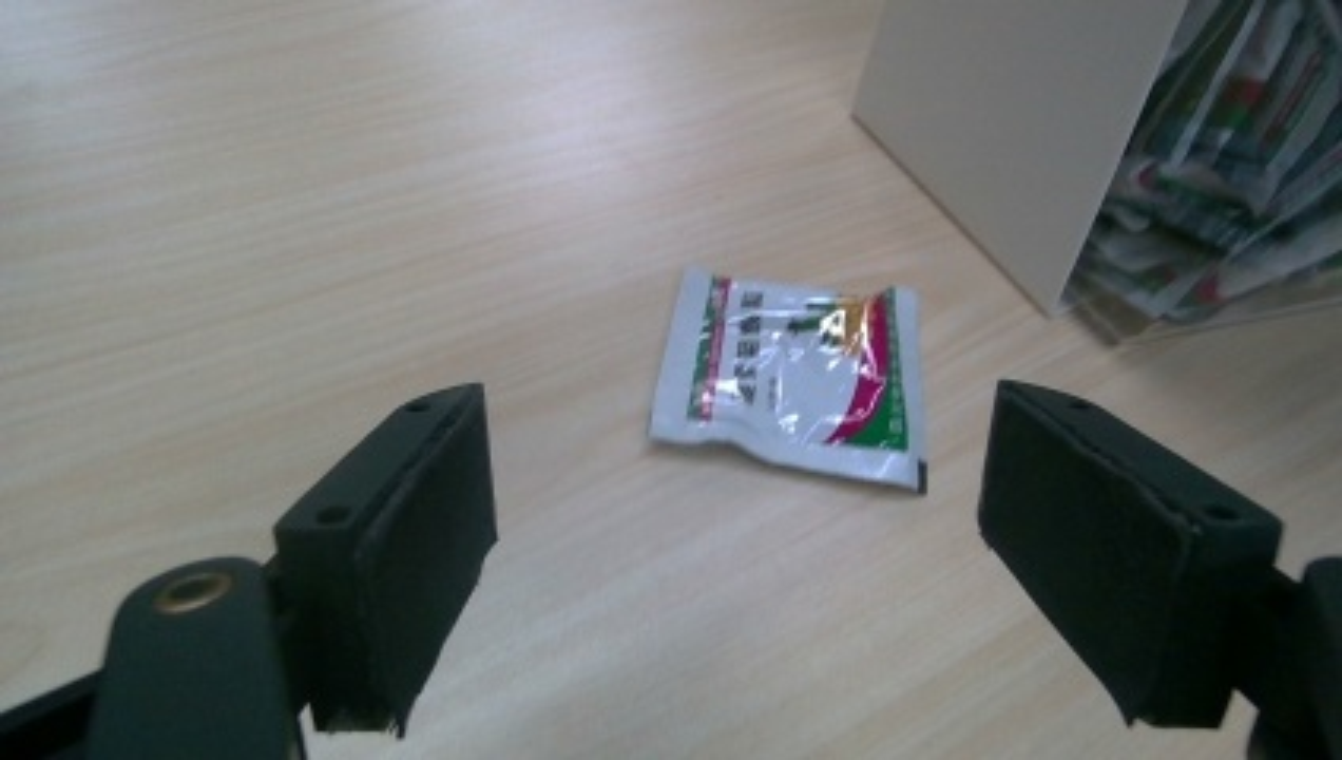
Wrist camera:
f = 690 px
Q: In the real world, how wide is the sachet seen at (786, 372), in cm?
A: Around 7.9 centimetres, I'd say.
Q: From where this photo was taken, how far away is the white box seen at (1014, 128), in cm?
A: I'd say 22.4 centimetres.
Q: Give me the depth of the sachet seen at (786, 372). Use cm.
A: Its depth is about 21.0 centimetres.
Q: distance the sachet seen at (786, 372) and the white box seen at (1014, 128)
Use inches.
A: That's roughly 4.4 inches.
